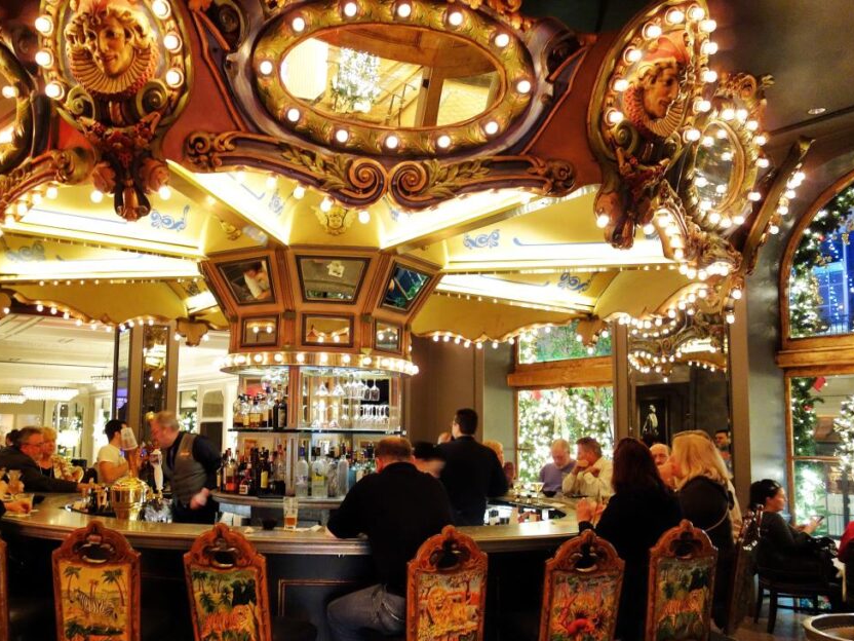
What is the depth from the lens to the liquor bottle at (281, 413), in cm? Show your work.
Opposite edges: (281, 395), (280, 429)
Real size parallel to the image plane: about 26.2 cm
Size in pixels = sqrt((281 - 280)^2 + (429 - 395)^2) = 34 px
Focal length: about 790 px
Distance from the camera = focal length * real size / size in pixels = 790 * 26.2 / 34 = 608.8 cm
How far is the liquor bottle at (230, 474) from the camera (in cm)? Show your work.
Opposite edges: (231, 456), (228, 492)
Real size parallel to the image plane: about 28.2 cm
Size in pixels = sqrt((231 - 228)^2 + (492 - 456)^2) = 36 px
Distance from the camera = focal length * real size / size in pixels = 790 * 28.2 / 36 = 618.8 cm
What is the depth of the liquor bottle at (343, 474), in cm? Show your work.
Opposite edges: (342, 455), (343, 496)
Real size parallel to the image plane: about 31.5 cm
Size in pixels = sqrt((343 - 342)^2 + (496 - 455)^2) = 41 px
Distance from the camera = focal length * real size / size in pixels = 790 * 31.5 / 41 = 607.0 cm
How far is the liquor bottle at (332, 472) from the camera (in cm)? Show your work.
Opposite edges: (332, 448), (331, 498)
Real size parallel to the image plane: about 38.0 cm
Size in pixels = sqrt((332 - 331)^2 + (498 - 448)^2) = 50 px
Distance from the camera = focal length * real size / size in pixels = 790 * 38.0 / 50 = 600.4 cm
